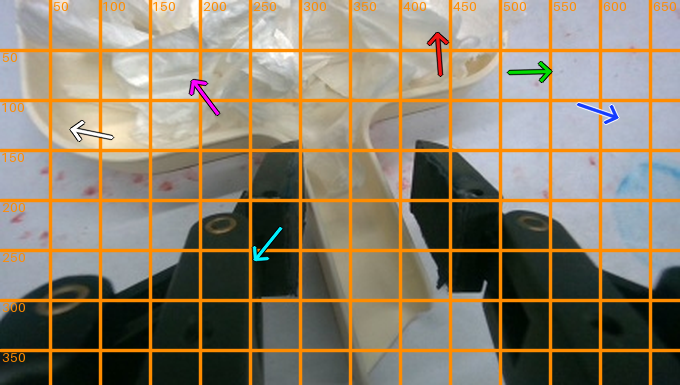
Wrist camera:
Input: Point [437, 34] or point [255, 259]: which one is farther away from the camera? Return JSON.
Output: {"value": "point [437, 34]"}
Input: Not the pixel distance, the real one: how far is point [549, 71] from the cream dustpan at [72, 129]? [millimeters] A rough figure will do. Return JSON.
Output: {"value_mm": 198}
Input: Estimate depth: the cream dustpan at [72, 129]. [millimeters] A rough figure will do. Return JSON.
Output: {"value_mm": 122}
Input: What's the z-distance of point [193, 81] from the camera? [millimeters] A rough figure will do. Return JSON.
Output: {"value_mm": 104}
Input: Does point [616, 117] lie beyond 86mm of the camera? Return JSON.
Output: {"value": true}
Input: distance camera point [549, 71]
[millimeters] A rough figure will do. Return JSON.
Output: {"value_mm": 160}
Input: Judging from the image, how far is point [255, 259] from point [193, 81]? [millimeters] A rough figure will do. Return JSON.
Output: {"value_mm": 66}
